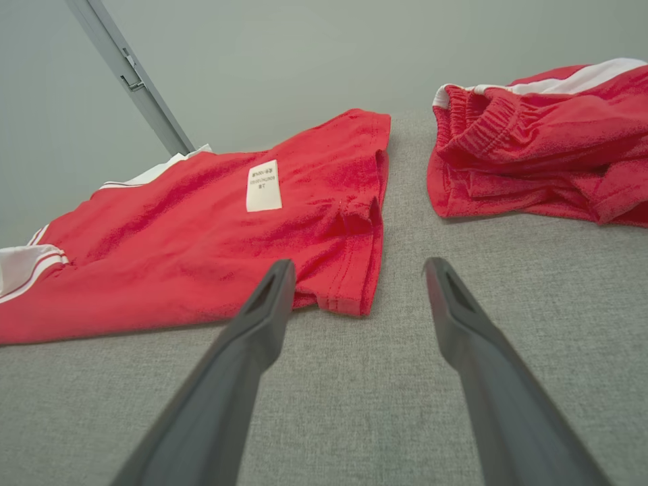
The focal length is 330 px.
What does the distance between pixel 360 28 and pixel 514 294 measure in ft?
1.767

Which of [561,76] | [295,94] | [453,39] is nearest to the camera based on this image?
[561,76]

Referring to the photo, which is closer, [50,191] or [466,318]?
[466,318]

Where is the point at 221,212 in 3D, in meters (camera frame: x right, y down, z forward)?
(-0.085, -0.026, 0.287)

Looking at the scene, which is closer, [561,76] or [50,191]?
[561,76]

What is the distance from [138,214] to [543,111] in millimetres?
337

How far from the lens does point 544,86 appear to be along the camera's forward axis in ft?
0.708

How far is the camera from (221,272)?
0.207 meters

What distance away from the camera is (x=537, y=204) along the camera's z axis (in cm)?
18.3

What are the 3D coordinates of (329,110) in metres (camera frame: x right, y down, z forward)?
(0.012, -0.259, 0.645)

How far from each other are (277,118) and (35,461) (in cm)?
62.1

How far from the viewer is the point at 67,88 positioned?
0.694 meters

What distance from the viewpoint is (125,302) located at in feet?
0.790

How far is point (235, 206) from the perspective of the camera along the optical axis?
286 mm

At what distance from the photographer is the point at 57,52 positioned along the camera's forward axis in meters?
0.646

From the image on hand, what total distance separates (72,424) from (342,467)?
0.565 ft

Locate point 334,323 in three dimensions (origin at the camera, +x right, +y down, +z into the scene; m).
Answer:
(0.006, 0.043, 0.180)

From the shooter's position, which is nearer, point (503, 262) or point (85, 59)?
point (503, 262)

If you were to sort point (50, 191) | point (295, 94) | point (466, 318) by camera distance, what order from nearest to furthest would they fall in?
point (466, 318) → point (295, 94) → point (50, 191)

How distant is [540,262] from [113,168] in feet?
3.046

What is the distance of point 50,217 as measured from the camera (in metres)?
0.510

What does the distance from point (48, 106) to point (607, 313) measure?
0.986 metres

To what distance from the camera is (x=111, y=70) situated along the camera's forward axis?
0.657 m
